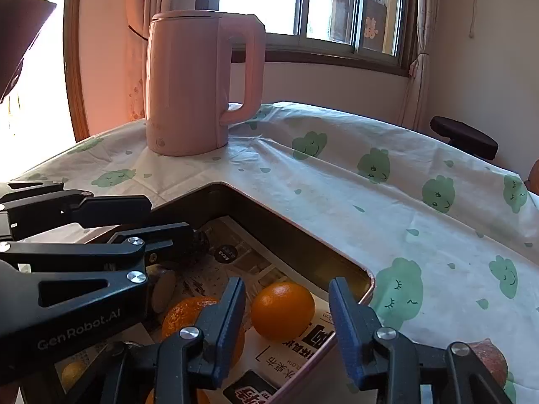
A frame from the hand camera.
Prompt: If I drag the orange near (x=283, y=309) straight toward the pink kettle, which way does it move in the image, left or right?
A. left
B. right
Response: A

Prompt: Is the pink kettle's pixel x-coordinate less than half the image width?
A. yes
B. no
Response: A

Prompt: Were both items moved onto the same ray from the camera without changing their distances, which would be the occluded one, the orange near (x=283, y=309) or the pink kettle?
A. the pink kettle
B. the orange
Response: A

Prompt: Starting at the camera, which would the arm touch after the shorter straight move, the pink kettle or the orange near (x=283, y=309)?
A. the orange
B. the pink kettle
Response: A

